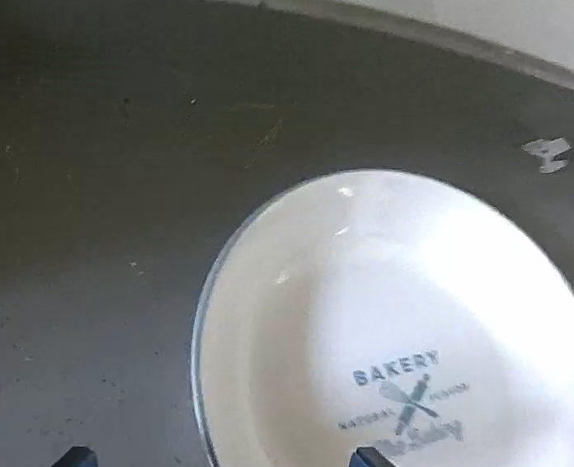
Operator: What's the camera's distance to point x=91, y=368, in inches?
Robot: approx. 8.0in
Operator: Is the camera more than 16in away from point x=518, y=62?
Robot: no
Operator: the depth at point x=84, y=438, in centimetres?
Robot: approx. 19.0cm
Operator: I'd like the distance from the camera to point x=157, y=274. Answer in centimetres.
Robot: approx. 22.9cm
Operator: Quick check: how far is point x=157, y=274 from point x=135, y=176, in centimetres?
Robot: approx. 4.5cm
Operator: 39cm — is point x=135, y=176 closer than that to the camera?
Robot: yes
